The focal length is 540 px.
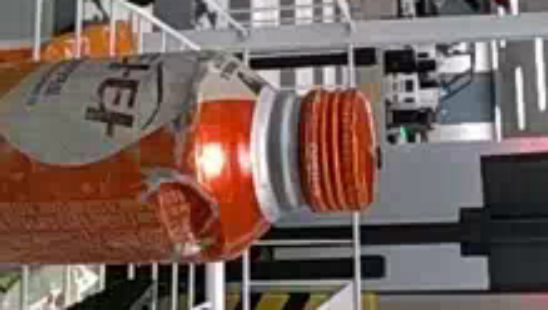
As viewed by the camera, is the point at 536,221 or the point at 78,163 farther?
the point at 536,221

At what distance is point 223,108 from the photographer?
0.148 metres

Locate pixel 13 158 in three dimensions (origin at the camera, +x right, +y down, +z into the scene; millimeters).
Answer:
(-66, 1, 155)

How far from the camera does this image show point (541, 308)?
175.3cm

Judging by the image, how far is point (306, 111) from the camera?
0.153 metres

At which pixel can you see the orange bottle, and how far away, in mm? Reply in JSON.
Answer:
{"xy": [91, 168], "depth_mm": 148}

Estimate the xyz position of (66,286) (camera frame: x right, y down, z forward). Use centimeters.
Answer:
(-13.4, 8.7, 38.9)

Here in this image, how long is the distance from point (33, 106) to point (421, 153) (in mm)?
1904

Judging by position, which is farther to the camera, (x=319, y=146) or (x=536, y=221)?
(x=536, y=221)

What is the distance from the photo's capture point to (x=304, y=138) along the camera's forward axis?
0.150 m

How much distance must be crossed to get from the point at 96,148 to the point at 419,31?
26.5 centimetres

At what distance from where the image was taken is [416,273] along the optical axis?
192.7 centimetres

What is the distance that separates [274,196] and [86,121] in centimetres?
5.2

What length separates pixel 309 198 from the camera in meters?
0.154

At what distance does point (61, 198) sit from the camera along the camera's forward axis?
15.2cm

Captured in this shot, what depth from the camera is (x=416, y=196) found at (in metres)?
1.941

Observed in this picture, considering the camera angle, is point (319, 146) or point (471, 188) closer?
point (319, 146)

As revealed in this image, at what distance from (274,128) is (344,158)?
0.021 meters
